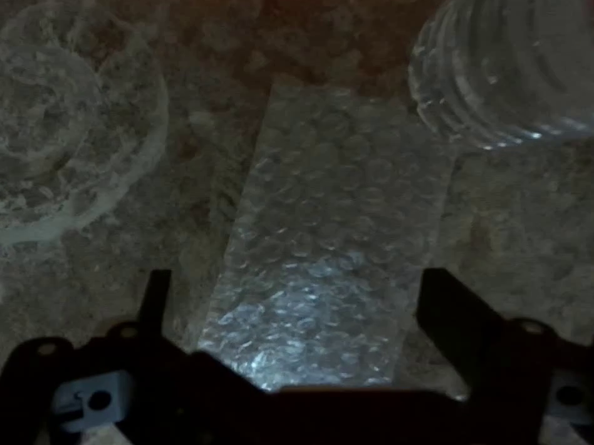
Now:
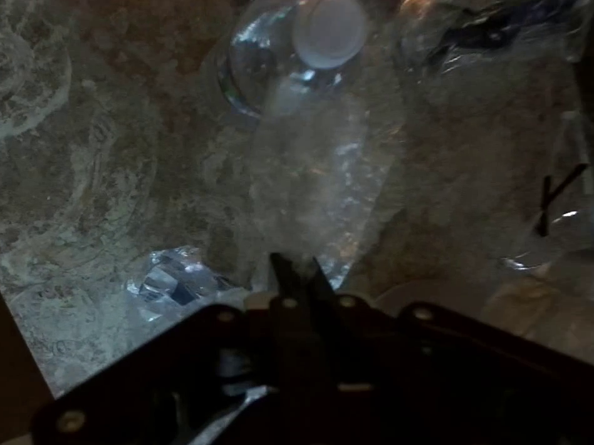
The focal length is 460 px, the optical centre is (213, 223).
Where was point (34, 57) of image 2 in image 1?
[101, 85]
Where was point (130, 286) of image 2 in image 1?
out of view
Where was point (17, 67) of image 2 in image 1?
[74, 108]
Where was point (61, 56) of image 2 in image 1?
[149, 75]
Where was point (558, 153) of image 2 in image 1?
out of view
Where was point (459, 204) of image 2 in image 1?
out of view
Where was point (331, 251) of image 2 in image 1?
moved
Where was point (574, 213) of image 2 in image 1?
out of view
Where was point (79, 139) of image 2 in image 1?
[192, 222]
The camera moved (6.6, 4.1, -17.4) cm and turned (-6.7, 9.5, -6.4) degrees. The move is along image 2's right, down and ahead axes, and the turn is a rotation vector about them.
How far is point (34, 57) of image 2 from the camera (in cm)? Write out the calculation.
Match in image 1: (101, 85)
Lens distortion: small
Corrected for the turn = (101, 85) rotated by (6.7, -9.5, 6.4) degrees = (30, -3)
Shift in y = -3 − 57 = -60 px
Pixels from centre = -3 − 223 = -226 px
Depth = (focal length × move down − pixels from centre × move ahead) ÷ shift = (460 × 4.1 − (-226) × (-17.4)) ÷ (-60) = (1886 − 3932.4) ÷ (-60) = -2046.4 ÷ (-60) = 34.1 cm
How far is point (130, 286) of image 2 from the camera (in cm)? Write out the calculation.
Match in image 1: out of view, so can't triangulate
Depth by eye ≈ 39.2 cm
